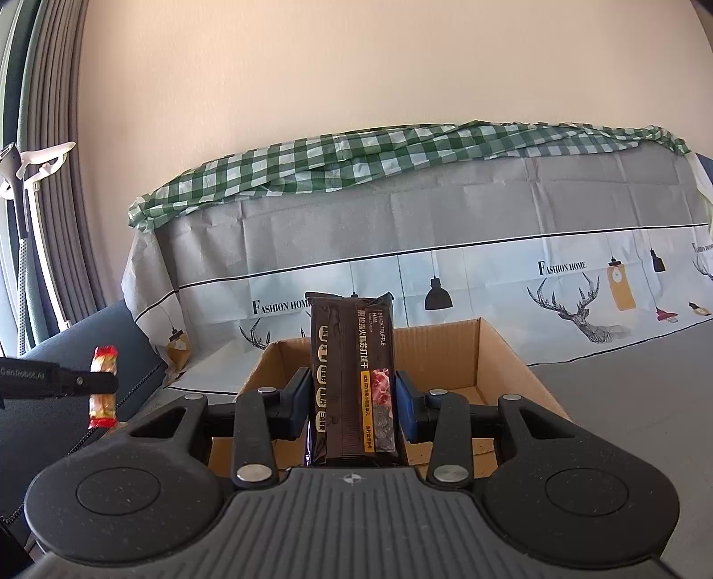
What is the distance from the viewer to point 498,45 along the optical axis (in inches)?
26.61

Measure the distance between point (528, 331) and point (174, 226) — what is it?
80.3cm

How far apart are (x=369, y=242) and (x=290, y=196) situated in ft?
0.630

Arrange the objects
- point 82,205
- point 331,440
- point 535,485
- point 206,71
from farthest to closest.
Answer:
point 82,205
point 206,71
point 331,440
point 535,485

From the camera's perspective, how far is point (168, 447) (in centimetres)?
6.0

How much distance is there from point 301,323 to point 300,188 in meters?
0.284

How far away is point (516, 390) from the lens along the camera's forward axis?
0.301 m

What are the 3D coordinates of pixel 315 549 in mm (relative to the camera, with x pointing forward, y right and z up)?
(39, -6, -37)

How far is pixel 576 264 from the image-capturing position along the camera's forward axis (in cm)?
62.3

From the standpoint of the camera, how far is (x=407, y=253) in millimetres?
673

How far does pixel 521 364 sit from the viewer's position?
289mm

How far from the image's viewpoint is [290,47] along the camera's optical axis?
72.4cm

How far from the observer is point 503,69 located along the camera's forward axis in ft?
2.260

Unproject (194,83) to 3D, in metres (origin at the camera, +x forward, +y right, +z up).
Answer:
(0.756, -0.472, 0.640)

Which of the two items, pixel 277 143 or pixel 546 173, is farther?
pixel 277 143

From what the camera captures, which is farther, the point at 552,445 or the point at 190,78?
the point at 190,78

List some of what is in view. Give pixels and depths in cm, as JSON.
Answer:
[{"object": "box", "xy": [508, 352], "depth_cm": 32.2}, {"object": "dark brown cracker pack", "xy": [352, 379], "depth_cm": 12.9}]

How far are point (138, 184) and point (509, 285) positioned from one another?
42.28 inches
